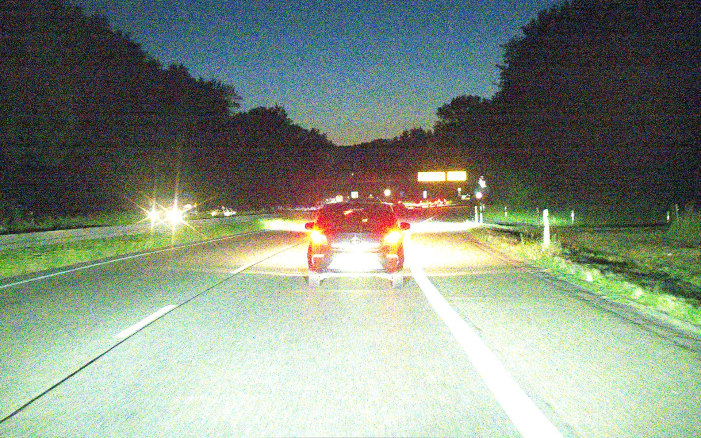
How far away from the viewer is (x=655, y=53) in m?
70.9

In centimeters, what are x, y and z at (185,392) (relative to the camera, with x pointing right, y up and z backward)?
(-132, -143, -1012)

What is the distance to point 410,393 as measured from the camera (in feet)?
33.7

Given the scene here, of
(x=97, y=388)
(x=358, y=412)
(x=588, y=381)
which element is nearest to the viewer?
(x=358, y=412)

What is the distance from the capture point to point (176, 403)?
9524 millimetres

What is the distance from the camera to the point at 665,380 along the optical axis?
11027 mm

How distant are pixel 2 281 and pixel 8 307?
5.31 metres

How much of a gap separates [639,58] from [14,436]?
72.4m

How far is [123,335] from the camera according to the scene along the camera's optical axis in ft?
46.6

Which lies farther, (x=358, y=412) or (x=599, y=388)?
(x=599, y=388)

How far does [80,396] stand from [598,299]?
1191 cm

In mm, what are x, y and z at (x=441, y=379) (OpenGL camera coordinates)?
(823, -1437, -10997)

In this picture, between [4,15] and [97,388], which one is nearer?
[97,388]

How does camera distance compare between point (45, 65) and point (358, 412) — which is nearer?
point (358, 412)

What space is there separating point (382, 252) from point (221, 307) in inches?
122

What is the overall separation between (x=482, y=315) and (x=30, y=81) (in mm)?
62438

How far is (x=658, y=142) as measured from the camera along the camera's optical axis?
7328cm

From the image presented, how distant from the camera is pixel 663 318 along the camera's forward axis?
1672cm

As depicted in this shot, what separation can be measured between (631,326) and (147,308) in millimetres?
6726

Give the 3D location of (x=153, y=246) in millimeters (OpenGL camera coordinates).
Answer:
(-5840, -955, -37441)

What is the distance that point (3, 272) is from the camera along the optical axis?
23278 mm

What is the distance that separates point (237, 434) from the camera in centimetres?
829

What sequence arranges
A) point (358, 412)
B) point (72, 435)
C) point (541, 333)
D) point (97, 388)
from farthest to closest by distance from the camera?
point (541, 333)
point (97, 388)
point (358, 412)
point (72, 435)
